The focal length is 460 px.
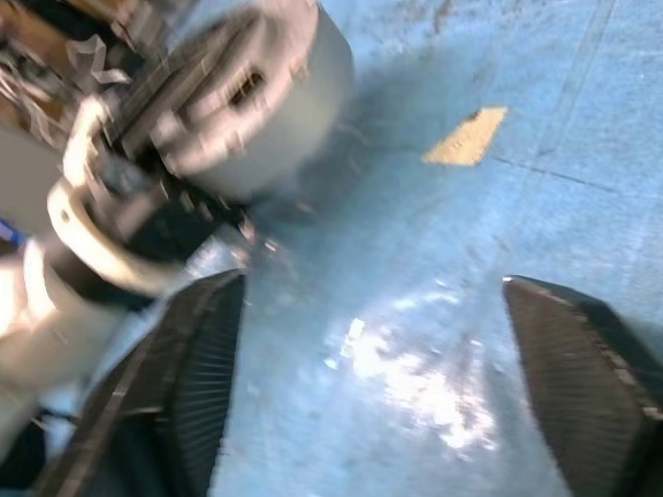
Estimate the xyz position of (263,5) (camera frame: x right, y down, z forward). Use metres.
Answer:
(-0.027, -0.096, 0.177)

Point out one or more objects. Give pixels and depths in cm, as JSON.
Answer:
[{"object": "held housing", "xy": [292, 79], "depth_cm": 15.0}]

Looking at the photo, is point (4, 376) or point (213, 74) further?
point (4, 376)

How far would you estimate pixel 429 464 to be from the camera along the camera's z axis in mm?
135

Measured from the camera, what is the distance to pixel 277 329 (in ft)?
0.678

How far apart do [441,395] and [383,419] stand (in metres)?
0.023

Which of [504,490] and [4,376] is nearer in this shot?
[504,490]

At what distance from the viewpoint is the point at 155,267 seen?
19.4cm

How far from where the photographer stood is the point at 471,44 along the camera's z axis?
0.194 metres

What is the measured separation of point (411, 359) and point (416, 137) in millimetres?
95

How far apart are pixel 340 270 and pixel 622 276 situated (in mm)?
104

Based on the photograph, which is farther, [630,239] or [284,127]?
[284,127]

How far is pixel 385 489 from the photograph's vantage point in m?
0.142

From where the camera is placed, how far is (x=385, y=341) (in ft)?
0.533

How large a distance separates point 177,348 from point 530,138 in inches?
5.29

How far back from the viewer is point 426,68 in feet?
0.687

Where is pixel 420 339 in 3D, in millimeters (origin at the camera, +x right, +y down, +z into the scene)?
(30, 31, 152)

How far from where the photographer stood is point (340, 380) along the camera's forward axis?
17.0 cm
